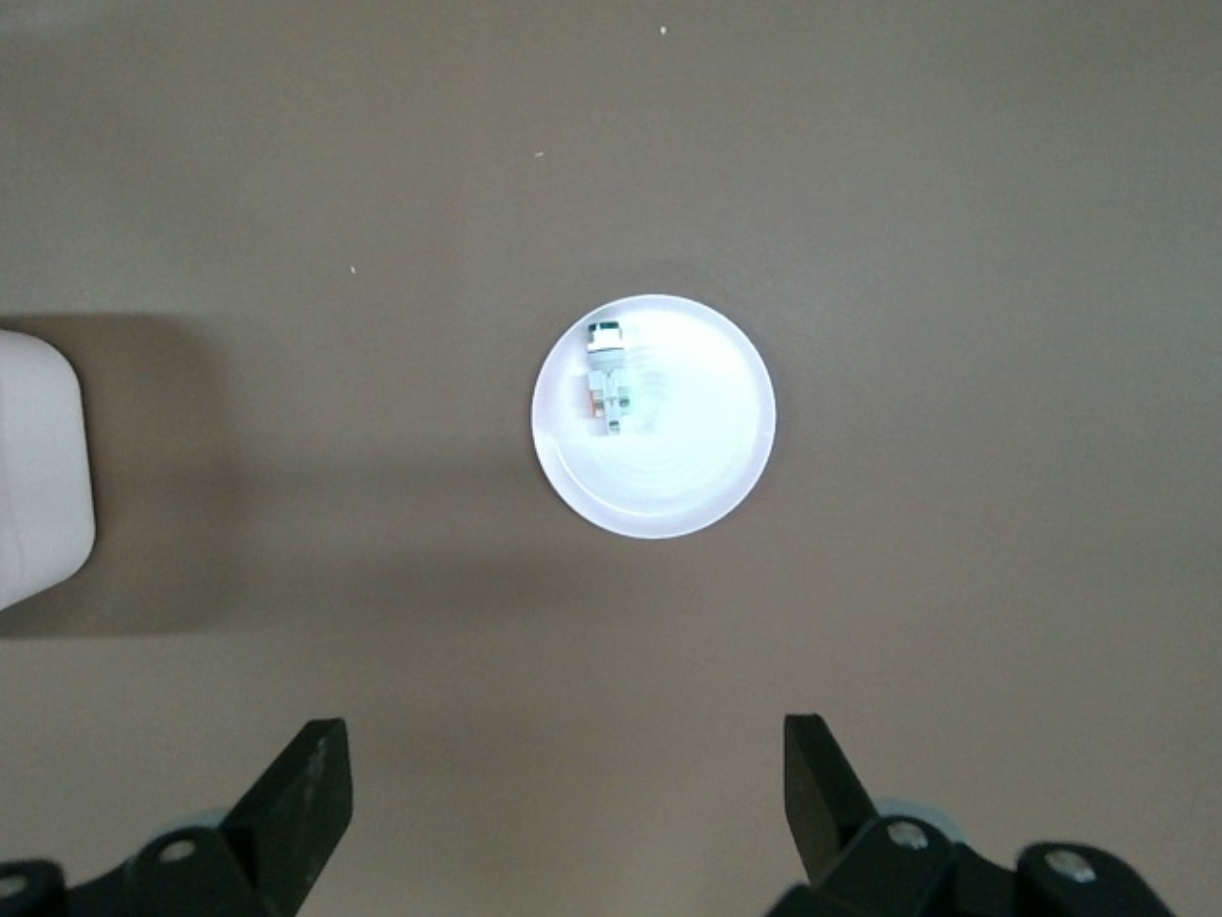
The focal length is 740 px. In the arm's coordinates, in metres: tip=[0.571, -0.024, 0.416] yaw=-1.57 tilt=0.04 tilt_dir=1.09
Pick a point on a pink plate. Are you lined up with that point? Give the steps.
Pink plate: pixel (653, 419)
Spot straight below the gripper: (613, 484)
Gap right in the image ≈ 0.032 m
Gap up in the image ≈ 0.050 m
Image right, in the arm's axes = (cos(yaw), sin(yaw)) = (cos(-1.57), sin(-1.57)) = (0.001, -1.000)
Image up, in the arm's axes = (-sin(yaw), cos(yaw)) = (1.000, 0.001)
Move = gap right × image right + gap up × image up = 0.032 × (0.001, -1.000) + 0.050 × (1.000, 0.001) = (0.050, -0.032) m
Goal = tip + move = (0.571, -0.024) + (0.050, -0.032) = (0.621, -0.056) m
Length of the move = √(0.050² + (-0.032)²) = 0.059 m
Lined up (within 0.02 m)? 0.059 ≥ 0.02, so no
